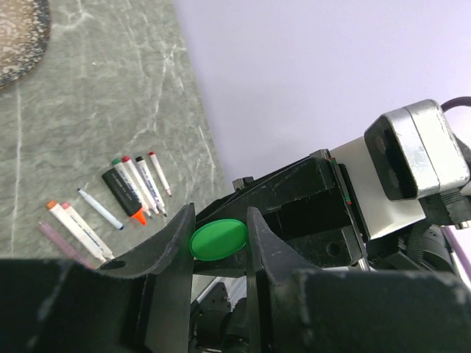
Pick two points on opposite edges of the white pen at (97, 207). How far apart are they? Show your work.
Real size ≈ 8.5 cm
Opposite edges: (77, 189), (122, 229)
Size in pixels = sqrt((122 - 77)^2 + (229 - 189)^2) = 60 px
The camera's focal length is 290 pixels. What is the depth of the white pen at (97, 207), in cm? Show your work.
Depth = focal length * real size / size in pixels = 290 * 8.5 / 60 = 41.1 cm
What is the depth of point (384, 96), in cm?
55.1
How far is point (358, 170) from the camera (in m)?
0.170
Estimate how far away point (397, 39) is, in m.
0.517
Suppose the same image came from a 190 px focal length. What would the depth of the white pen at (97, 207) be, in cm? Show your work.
Depth = focal length * real size / size in pixels = 190 * 8.5 / 60 = 26.9 cm
